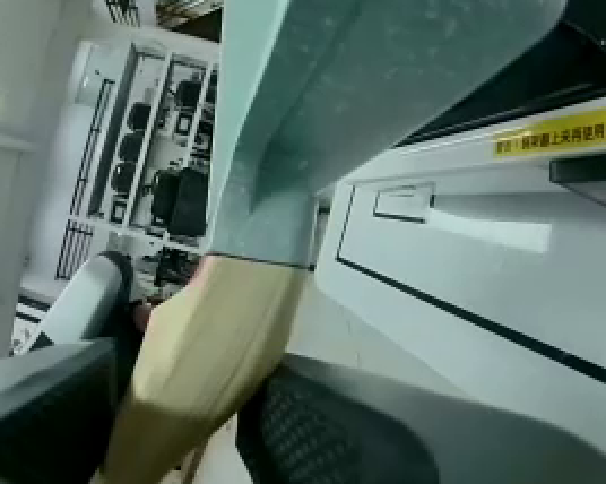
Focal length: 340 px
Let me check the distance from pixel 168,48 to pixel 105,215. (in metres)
1.957 m
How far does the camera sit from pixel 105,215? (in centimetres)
313.5 cm
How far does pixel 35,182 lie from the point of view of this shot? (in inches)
119.6 in
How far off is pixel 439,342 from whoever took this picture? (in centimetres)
29.4 cm
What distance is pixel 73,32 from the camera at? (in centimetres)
280.7 cm
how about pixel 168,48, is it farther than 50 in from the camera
Yep
